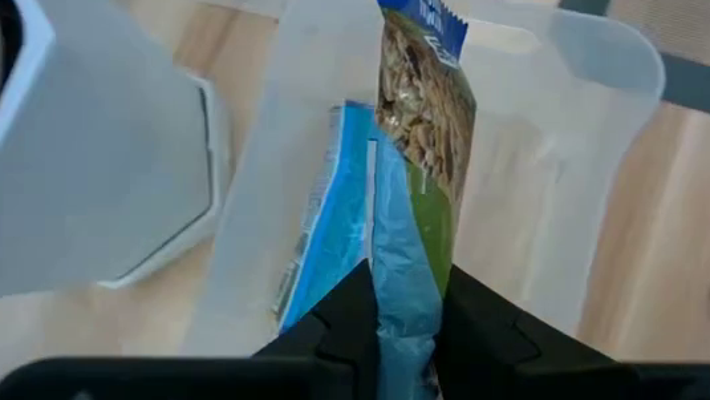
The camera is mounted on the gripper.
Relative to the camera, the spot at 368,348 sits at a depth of 7 cm.
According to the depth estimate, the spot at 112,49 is 14 cm from the camera.
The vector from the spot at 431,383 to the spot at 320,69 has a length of 21 cm.
